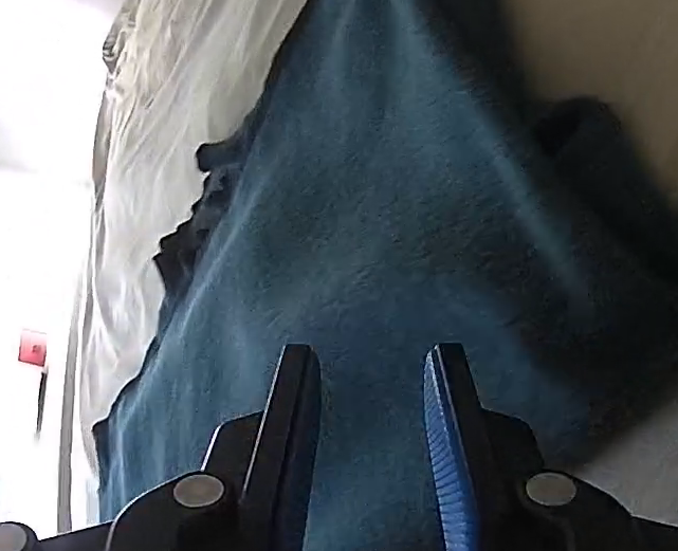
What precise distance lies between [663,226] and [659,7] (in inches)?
2.15

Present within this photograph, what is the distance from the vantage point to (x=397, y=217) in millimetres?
204

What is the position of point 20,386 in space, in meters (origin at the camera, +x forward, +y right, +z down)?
(2.718, -1.463, 0.546)

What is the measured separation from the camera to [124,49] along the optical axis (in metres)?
1.704

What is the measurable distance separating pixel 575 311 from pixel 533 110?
0.065 meters

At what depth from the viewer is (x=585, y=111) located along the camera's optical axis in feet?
0.500

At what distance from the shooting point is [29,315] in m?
2.624

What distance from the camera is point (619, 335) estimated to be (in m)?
0.127

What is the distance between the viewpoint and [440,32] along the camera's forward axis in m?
0.198

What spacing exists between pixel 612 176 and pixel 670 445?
0.063 meters

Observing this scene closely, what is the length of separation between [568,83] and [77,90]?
233.1cm

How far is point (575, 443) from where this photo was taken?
0.134m

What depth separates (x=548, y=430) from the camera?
13.8 centimetres

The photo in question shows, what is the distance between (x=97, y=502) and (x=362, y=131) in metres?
0.493

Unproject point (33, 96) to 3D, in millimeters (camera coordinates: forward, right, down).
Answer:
(2176, -1156, -638)

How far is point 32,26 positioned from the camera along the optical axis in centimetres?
193.7

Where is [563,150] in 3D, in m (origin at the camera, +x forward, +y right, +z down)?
(0.153, 0.056, -0.030)

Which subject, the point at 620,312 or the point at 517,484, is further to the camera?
the point at 620,312

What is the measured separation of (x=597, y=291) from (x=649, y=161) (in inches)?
1.29
